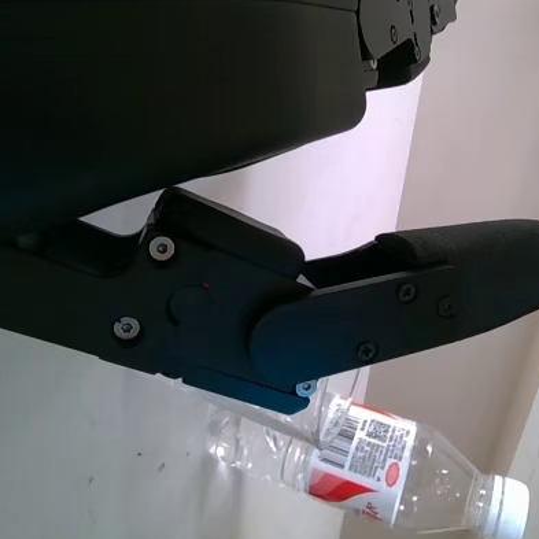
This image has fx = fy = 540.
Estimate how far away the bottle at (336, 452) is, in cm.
24.2
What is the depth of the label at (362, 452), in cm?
23.5
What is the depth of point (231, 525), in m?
0.329
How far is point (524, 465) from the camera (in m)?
0.611
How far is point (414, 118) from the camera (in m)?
0.541
